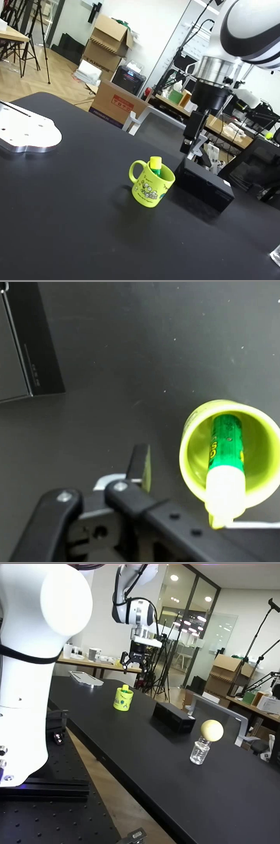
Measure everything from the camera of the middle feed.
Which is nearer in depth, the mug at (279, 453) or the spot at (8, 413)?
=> The mug at (279, 453)
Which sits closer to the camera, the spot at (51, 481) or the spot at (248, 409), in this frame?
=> The spot at (248, 409)
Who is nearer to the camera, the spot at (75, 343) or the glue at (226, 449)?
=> The glue at (226, 449)
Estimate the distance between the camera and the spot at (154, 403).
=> 0.347 metres
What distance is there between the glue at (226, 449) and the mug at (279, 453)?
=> 0.043 metres
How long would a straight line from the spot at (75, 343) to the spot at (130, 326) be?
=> 0.061 metres
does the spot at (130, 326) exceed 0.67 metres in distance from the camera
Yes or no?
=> No
